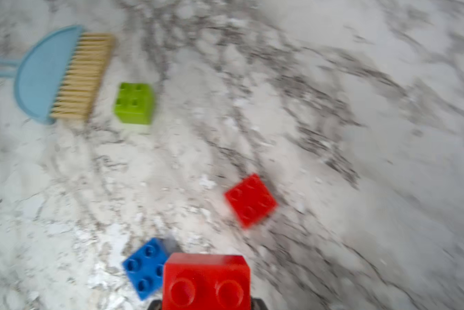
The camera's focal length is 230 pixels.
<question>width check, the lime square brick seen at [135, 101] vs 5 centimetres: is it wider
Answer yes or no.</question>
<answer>no</answer>
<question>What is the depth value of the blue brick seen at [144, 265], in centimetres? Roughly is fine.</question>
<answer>18</answer>
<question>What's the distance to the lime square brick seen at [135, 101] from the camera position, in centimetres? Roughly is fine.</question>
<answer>22</answer>
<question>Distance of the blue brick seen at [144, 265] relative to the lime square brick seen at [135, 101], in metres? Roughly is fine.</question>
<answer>0.14</answer>
